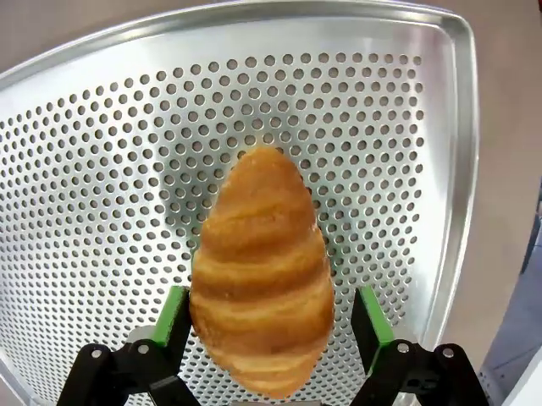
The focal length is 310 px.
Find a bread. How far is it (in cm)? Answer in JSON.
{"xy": [262, 254], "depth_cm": 11.6}
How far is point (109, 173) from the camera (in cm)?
13.8
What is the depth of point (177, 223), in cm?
15.0
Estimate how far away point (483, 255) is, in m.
0.174
